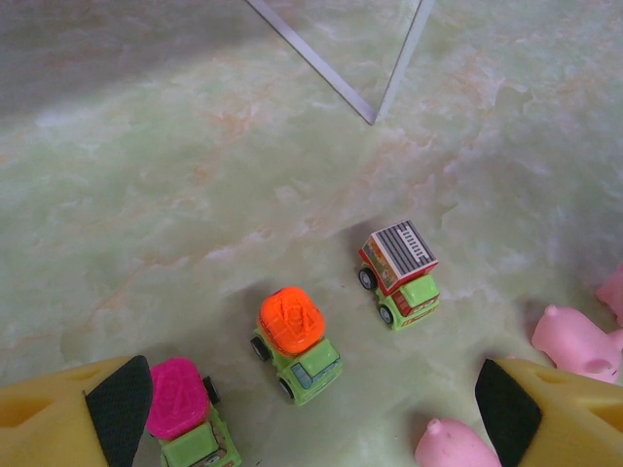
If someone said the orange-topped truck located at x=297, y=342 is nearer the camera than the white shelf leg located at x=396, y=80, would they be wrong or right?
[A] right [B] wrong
A
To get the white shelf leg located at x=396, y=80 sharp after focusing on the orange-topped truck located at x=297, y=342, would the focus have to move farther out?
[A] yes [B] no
A
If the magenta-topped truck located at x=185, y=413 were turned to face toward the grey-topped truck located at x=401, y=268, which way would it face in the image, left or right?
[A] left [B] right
B
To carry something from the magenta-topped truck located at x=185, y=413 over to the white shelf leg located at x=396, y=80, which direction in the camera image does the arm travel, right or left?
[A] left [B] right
B
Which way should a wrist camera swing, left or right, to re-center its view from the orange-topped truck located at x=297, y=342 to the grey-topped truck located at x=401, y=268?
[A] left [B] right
B
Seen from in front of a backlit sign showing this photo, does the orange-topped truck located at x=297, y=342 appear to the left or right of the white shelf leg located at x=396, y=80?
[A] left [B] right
A
